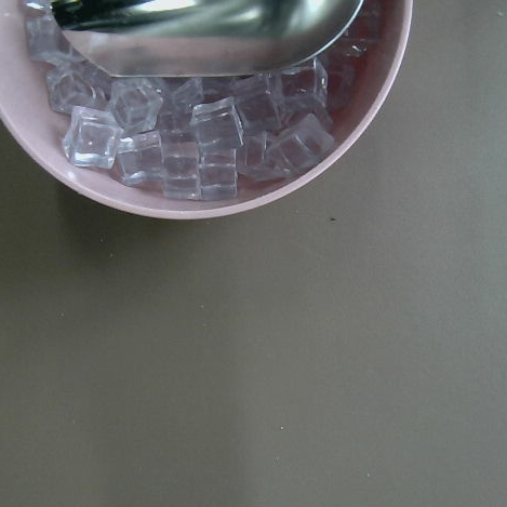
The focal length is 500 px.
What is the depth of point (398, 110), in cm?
31.3
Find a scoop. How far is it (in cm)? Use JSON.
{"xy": [177, 38], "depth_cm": 22.8}
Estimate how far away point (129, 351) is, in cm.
31.9
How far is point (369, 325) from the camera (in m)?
0.311
